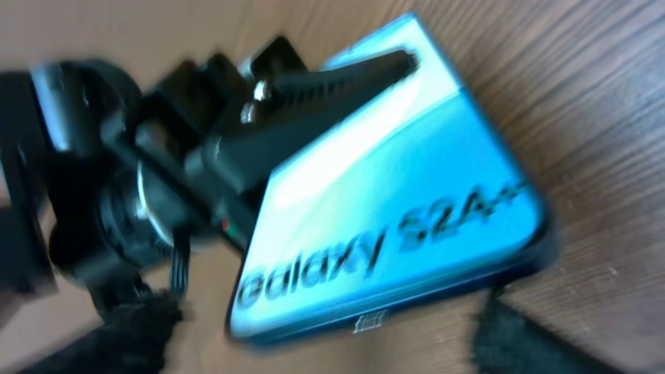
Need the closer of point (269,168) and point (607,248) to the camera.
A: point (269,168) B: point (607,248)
A
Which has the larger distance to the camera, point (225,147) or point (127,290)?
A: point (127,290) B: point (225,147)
A
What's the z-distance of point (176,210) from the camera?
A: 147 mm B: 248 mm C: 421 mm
A
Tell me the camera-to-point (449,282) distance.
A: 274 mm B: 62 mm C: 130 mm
B
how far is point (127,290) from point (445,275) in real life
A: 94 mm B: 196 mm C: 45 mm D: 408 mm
B
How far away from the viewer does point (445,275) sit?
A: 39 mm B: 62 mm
B
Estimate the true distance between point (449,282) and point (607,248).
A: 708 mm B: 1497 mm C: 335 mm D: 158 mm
D
